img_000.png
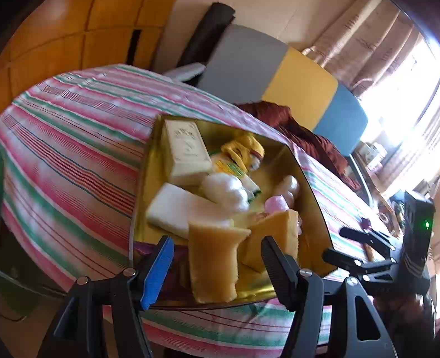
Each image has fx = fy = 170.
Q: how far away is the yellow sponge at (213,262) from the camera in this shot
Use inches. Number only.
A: 5.1
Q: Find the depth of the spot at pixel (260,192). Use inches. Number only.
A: 10.8
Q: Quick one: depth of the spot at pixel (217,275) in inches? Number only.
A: 4.9
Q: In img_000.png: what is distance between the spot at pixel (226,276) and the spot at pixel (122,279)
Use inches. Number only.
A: 3.5
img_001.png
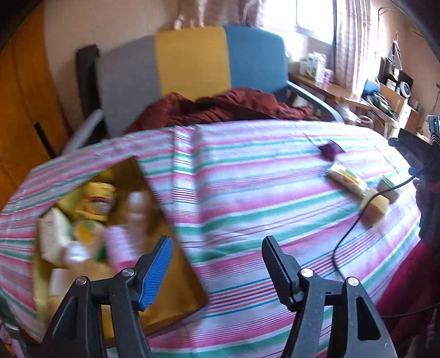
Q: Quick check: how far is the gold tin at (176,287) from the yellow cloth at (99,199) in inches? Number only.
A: 7.3
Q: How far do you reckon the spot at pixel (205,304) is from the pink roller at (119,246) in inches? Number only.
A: 5.2
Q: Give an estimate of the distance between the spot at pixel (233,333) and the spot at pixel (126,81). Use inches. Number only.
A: 41.8
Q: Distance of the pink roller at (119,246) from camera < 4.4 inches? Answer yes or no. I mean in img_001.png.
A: no
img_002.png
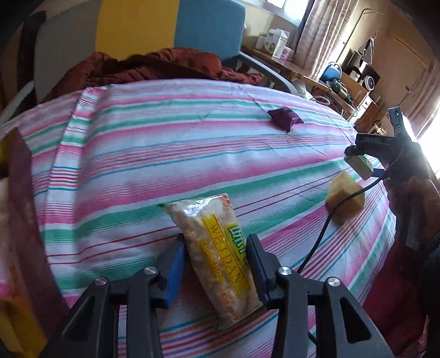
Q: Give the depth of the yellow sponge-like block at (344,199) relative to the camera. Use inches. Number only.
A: 7.3
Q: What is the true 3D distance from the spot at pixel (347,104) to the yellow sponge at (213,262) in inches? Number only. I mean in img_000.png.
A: 47.4
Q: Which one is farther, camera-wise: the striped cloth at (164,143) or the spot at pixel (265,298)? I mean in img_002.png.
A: striped cloth at (164,143)
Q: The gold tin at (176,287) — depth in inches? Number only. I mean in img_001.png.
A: 7.1
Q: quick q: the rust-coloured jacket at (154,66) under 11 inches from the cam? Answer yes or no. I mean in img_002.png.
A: no
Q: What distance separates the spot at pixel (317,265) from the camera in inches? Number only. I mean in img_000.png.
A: 8.8
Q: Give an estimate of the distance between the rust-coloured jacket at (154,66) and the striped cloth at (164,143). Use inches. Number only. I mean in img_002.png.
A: 12.7
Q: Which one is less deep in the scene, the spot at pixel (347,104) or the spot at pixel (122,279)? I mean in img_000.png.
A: spot at pixel (122,279)
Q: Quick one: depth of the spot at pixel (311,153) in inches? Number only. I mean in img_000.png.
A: 23.6
